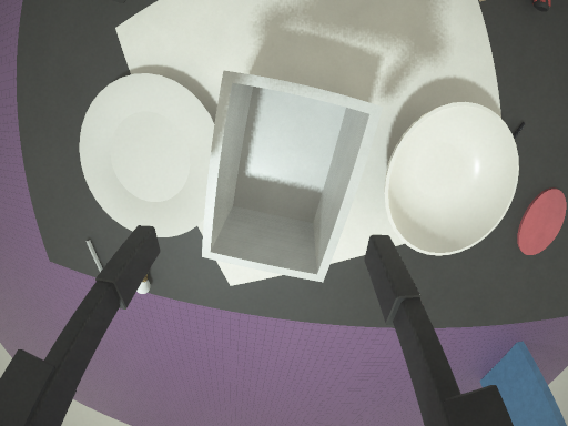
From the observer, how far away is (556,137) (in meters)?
0.20

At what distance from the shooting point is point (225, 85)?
140 millimetres

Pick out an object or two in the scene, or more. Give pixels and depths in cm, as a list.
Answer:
- bin (283, 173): 24.4 cm
- coaster (541, 221): 24.8 cm
- plate (148, 153): 23.9 cm
- bulb (144, 286): 30.5 cm
- bowl (450, 179): 23.4 cm

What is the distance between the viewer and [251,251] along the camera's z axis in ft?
0.67

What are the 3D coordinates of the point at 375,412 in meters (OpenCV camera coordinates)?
(0.830, 1.807, 1.924)

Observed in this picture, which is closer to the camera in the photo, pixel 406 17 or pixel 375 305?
pixel 406 17

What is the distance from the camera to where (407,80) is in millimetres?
201

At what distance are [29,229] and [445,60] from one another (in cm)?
205.2

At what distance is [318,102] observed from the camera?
0.700 ft

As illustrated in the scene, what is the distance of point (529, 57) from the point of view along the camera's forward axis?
169 millimetres

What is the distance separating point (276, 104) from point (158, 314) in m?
1.55

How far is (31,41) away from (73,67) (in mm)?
97

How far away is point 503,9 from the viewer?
0.15 metres

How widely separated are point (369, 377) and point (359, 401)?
1.375ft

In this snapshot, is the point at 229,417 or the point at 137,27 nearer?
the point at 137,27

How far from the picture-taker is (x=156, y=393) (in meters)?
1.98

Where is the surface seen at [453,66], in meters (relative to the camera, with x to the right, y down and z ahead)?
(0.153, -0.133, 0.189)

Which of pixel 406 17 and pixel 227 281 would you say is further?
pixel 227 281
